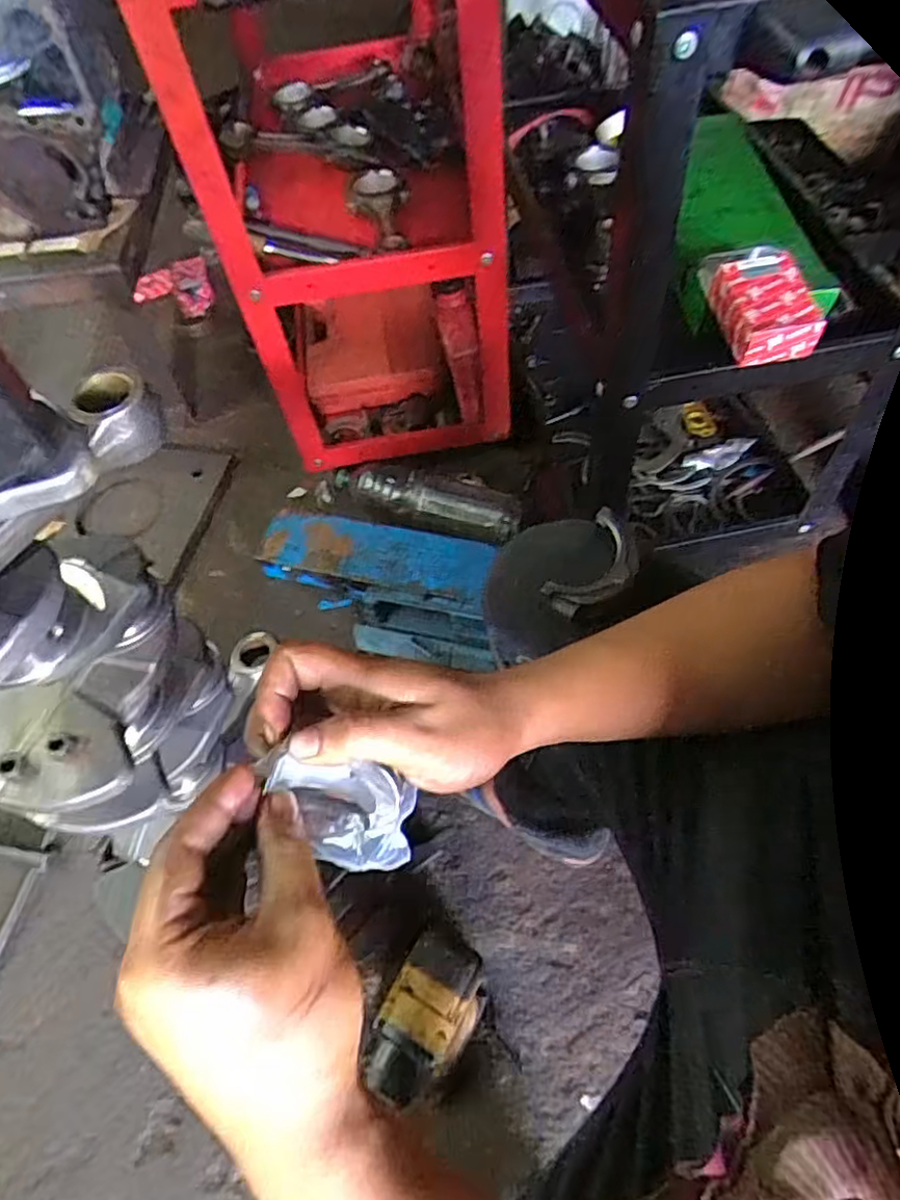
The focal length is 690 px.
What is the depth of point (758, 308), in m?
0.708
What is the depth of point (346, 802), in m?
0.296
